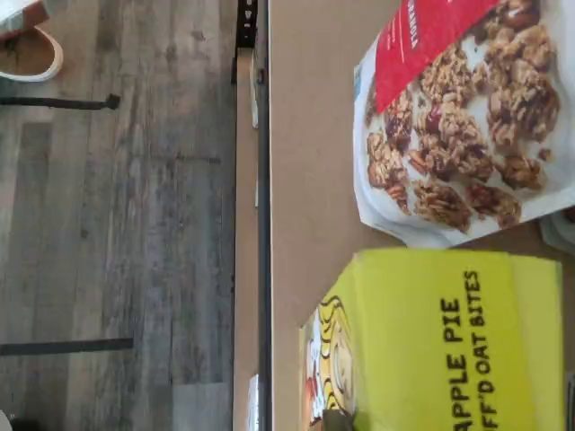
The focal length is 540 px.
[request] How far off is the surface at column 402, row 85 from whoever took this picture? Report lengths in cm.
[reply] 24.0
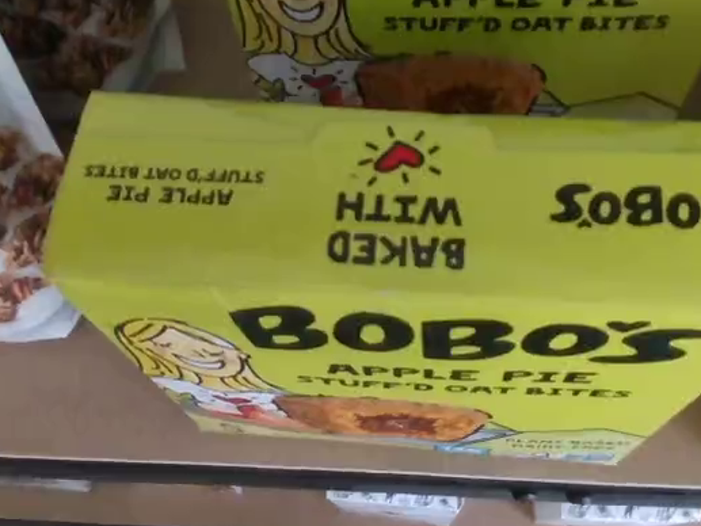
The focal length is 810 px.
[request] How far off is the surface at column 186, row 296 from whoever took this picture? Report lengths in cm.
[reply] 17.8
